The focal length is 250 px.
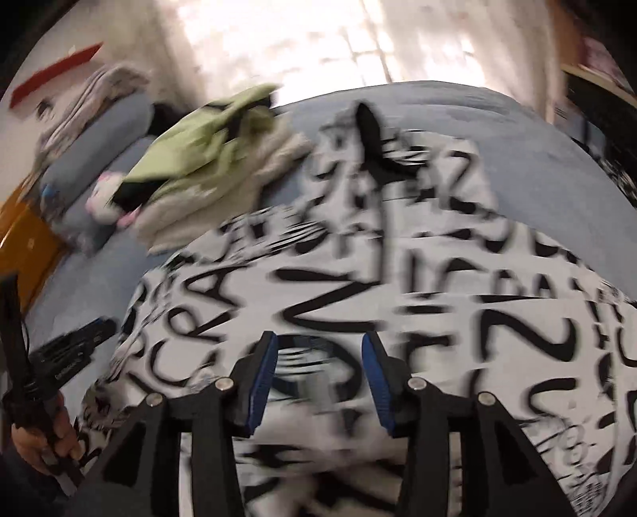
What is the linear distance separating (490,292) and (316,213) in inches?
8.10

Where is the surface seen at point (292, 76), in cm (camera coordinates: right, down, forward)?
(-12.6, -91.9, 85.5)

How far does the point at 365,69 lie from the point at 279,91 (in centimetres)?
41.6

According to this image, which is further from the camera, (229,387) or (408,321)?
(408,321)

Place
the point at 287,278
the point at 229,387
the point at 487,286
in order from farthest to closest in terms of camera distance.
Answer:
the point at 287,278 → the point at 487,286 → the point at 229,387

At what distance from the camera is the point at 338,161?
32.0 cm

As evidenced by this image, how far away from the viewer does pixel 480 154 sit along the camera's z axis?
1.018 feet

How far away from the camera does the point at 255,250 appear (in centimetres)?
27.9

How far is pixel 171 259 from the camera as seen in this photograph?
1.025ft

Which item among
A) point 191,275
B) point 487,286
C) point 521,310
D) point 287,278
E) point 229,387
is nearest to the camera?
point 229,387

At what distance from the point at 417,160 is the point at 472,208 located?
161mm

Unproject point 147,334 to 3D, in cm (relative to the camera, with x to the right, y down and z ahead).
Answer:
(-20.7, 7.3, 23.6)

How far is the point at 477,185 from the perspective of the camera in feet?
0.726

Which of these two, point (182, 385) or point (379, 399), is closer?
point (379, 399)

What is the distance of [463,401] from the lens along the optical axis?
0.211 ft

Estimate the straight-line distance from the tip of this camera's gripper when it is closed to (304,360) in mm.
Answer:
49

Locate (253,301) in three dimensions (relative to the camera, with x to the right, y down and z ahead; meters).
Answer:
(-0.062, 0.026, 0.225)

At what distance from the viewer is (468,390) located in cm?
13.0

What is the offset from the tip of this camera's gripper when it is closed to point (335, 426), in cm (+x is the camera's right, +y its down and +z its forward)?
(0.9, 6.1, 0.5)

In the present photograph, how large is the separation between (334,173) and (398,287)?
0.600 ft

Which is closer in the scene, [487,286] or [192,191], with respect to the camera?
[487,286]

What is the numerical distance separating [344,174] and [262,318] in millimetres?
216

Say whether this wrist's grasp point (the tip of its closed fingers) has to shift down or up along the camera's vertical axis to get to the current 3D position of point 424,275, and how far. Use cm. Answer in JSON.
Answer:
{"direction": "up", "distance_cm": 3.5}

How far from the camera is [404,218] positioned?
252 mm

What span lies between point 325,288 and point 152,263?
0.353 meters

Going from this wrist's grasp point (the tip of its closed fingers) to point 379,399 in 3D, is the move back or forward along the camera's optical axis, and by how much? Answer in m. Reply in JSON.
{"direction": "back", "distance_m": 0.049}

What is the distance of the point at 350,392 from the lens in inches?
5.75
